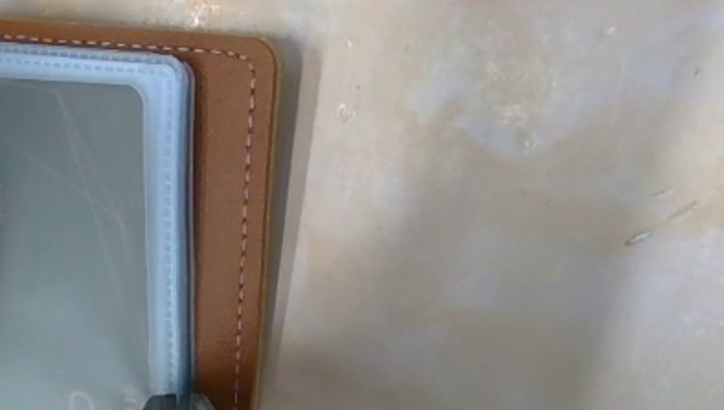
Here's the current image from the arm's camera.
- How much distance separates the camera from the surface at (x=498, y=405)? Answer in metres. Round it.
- That's 0.13 metres.
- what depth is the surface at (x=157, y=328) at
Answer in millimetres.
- About 140 millimetres from the camera.
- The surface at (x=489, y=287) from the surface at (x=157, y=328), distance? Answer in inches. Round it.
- ~2 inches
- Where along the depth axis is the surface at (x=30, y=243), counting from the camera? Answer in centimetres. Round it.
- The camera is 15 centimetres from the surface at (x=30, y=243).
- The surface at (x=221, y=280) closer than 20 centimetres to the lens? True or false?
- true
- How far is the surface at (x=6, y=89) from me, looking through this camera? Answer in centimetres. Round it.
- 14 centimetres, roughly.
